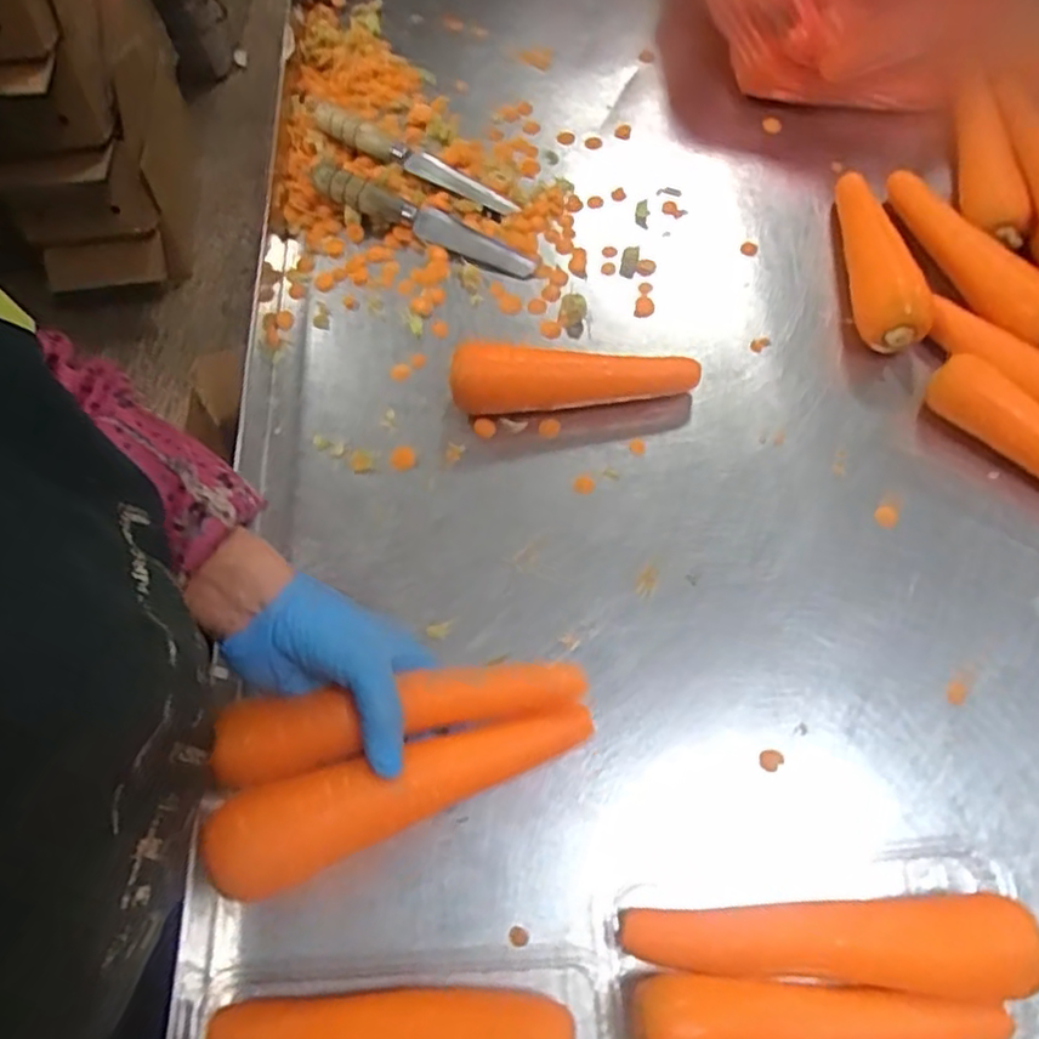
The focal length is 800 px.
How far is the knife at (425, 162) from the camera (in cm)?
69.1
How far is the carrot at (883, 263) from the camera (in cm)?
62.9
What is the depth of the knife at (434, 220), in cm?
65.8
